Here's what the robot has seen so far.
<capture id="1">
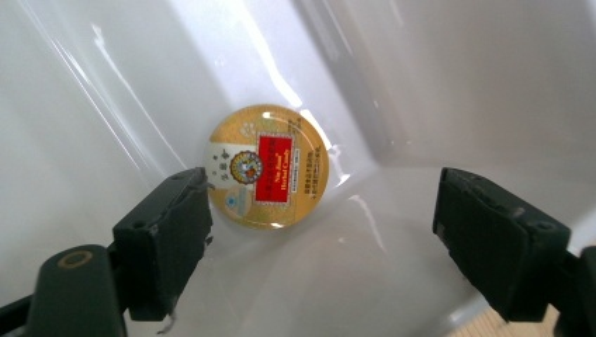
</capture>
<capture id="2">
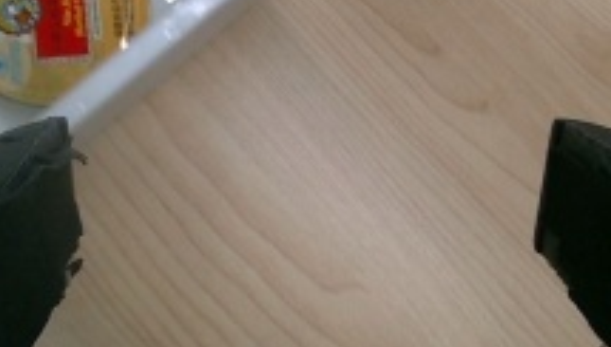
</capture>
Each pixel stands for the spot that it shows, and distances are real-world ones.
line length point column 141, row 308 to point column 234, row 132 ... 7.8 cm
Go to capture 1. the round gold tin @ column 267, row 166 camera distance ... 17.0 cm
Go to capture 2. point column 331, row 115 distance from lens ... 26.1 cm
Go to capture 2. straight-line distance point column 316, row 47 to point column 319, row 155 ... 4.6 cm
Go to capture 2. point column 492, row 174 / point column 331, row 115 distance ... 7.8 cm
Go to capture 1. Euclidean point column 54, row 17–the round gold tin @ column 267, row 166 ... 14.1 cm
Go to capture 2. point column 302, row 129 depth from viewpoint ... 25.8 cm
